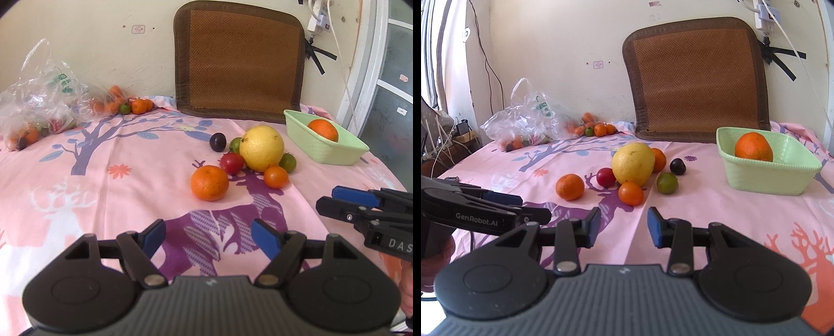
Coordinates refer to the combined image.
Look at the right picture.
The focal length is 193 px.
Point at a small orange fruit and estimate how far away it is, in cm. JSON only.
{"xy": [631, 193], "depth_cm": 23.3}
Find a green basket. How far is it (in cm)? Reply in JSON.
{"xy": [767, 178], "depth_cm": 20.1}
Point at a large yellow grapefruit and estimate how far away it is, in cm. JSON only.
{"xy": [633, 164], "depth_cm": 24.4}
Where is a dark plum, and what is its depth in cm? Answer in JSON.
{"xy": [678, 166], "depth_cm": 29.1}
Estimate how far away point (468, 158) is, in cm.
51.9
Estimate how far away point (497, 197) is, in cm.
20.5
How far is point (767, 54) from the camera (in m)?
0.34
